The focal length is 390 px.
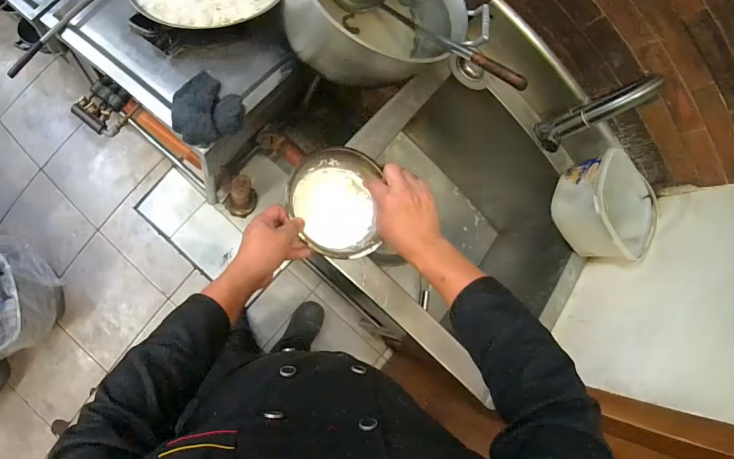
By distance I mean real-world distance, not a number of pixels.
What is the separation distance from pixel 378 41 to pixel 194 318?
678 mm

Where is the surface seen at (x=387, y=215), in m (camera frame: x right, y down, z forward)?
(0.028, -0.019, 0.527)

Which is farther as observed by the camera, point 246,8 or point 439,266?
point 246,8

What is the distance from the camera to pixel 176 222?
1354 millimetres

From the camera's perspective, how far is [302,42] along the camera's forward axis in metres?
0.695

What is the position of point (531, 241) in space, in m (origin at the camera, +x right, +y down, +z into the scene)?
(0.498, 0.023, 1.106)

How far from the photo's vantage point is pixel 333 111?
1502 millimetres

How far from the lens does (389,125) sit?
744mm

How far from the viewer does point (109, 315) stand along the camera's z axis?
120.8cm

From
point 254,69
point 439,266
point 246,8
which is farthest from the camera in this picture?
point 254,69

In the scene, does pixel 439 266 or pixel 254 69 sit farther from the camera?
pixel 254 69

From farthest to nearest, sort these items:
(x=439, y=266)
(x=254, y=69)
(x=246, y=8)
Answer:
1. (x=254, y=69)
2. (x=246, y=8)
3. (x=439, y=266)

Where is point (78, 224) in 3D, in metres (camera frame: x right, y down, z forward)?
(-1.107, -0.057, 1.212)

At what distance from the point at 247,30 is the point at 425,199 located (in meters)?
0.564

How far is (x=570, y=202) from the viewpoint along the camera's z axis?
789mm

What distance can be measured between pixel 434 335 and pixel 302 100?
98.0cm

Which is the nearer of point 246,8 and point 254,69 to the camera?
point 246,8

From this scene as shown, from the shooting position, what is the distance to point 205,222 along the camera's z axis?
1.401 metres

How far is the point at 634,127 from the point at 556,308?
0.479 m

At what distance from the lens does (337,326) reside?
1496 mm

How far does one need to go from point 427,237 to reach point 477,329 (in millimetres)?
144

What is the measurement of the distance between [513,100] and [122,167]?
137.0 cm

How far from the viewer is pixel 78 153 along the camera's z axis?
124.1 cm
